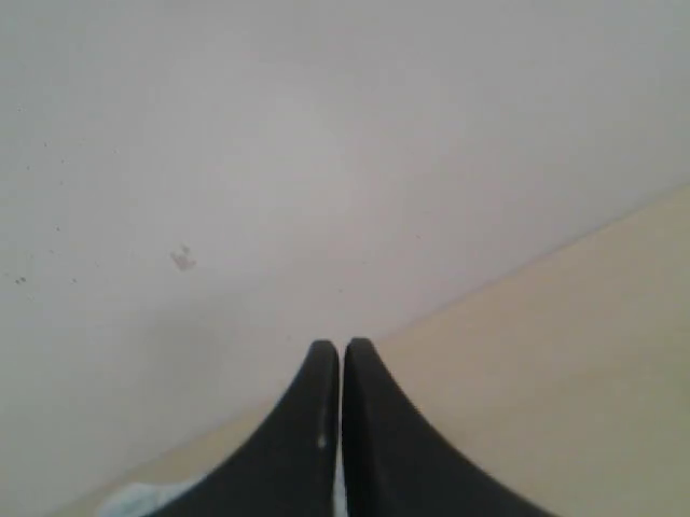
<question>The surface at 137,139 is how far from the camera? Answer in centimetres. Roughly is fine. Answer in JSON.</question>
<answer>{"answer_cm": 59}</answer>
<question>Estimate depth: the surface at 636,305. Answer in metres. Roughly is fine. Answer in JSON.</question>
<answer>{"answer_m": 0.48}</answer>
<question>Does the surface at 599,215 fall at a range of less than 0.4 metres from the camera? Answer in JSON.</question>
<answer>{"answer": false}</answer>
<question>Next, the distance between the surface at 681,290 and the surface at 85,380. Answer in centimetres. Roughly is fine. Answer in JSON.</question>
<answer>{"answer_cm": 68}</answer>
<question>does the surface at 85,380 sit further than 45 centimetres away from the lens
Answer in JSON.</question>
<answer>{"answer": true}</answer>
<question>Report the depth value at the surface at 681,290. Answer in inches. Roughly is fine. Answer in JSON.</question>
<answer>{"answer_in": 18}</answer>
